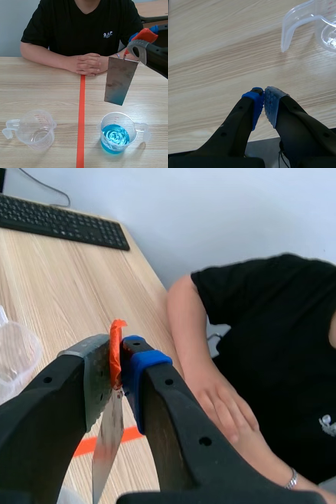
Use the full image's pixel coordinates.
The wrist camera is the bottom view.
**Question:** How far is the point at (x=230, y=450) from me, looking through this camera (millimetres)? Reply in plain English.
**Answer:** The distance between the lens and the point at (x=230, y=450) is 65 mm.

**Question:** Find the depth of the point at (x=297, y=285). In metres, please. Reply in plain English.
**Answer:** The point at (x=297, y=285) is at a depth of 0.594 m.

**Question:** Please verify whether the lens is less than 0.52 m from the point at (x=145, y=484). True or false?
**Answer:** true

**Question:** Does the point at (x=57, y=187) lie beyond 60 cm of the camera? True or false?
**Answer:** true

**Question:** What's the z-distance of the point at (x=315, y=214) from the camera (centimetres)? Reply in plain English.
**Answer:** From the viewpoint of this photo, the point at (x=315, y=214) is 76.4 cm away.

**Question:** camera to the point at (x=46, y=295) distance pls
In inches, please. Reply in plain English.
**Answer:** The camera is separated from the point at (x=46, y=295) by 22.0 in.

